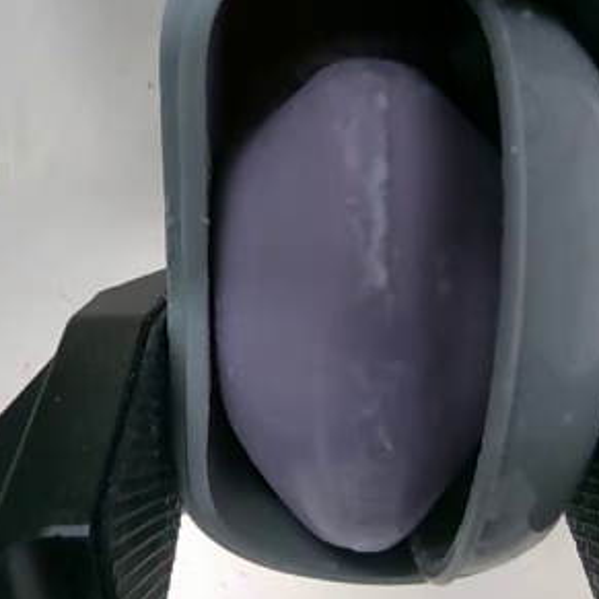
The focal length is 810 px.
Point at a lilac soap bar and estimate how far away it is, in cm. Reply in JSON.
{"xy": [355, 248], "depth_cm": 5.9}
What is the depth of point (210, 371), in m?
0.071
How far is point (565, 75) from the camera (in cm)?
6.3
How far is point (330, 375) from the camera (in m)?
0.061
